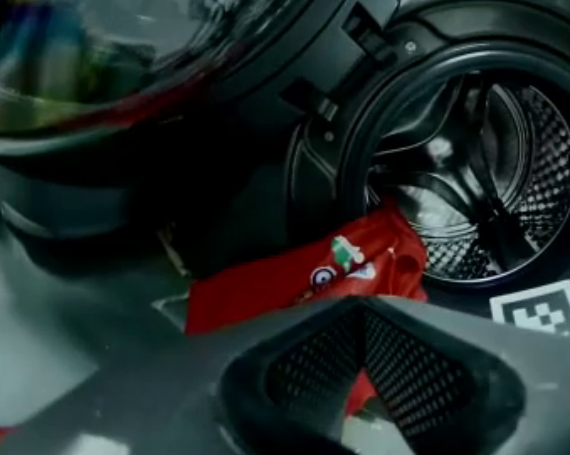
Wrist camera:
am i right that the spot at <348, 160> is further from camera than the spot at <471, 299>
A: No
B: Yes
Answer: A: No
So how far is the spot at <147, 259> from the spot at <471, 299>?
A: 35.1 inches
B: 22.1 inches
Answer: B: 22.1 inches
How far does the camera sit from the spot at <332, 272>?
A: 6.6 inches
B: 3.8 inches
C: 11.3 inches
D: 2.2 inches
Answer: C: 11.3 inches
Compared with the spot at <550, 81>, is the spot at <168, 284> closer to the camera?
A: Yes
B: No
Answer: B: No
